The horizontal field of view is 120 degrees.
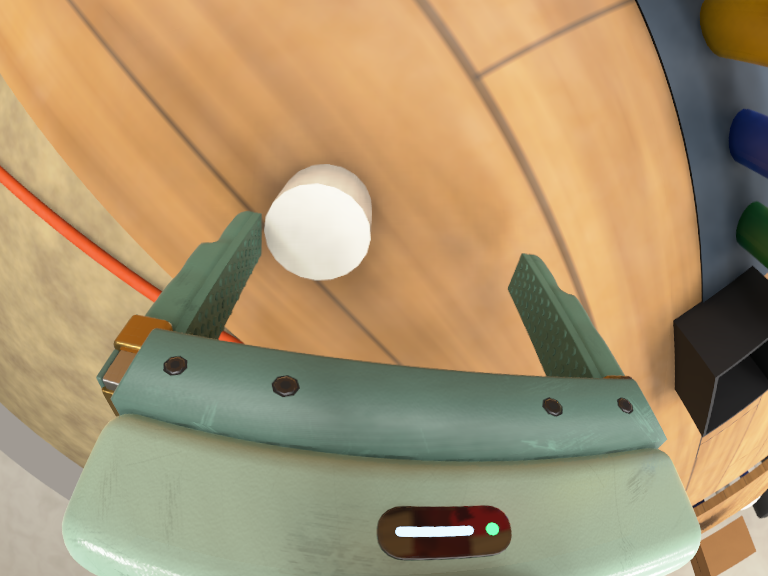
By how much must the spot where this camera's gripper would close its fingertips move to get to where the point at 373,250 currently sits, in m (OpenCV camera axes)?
(-0.009, -0.004, 0.029)

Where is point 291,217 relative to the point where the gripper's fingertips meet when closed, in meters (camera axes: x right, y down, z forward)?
(-0.041, -0.013, -0.011)

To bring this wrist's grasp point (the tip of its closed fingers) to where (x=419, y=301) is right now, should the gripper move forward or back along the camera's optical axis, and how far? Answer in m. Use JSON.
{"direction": "forward", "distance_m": 0.048}

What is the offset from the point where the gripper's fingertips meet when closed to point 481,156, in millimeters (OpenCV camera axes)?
(40, -44, 2)

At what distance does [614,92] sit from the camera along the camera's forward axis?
0.131m

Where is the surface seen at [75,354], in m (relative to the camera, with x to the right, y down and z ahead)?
(-1.565, 0.337, 1.368)

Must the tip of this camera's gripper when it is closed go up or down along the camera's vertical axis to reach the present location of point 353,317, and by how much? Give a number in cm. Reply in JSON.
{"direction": "down", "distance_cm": 3.2}

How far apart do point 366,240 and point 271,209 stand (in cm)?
4.0

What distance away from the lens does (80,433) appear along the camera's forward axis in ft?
6.130

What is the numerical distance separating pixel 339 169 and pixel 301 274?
4.9 centimetres

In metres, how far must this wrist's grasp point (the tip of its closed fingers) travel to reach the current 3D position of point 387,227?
0.026

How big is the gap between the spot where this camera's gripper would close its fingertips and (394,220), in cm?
2.6

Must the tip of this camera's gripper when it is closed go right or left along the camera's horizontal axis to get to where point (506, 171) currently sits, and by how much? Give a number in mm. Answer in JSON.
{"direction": "right", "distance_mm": 53}

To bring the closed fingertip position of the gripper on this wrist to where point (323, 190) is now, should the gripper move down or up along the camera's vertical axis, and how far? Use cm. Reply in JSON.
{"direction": "up", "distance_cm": 2.2}

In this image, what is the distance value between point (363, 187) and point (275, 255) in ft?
0.160

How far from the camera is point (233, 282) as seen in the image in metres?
0.117

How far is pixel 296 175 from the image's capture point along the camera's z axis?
5.96 inches

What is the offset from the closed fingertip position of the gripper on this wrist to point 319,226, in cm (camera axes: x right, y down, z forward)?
(-2.9, -0.9, -0.9)

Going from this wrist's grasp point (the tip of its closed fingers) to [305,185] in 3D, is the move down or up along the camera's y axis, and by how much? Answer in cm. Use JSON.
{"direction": "up", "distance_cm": 2.4}

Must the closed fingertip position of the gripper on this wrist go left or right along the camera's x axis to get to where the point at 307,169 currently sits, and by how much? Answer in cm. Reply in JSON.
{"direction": "left", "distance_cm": 3.7}
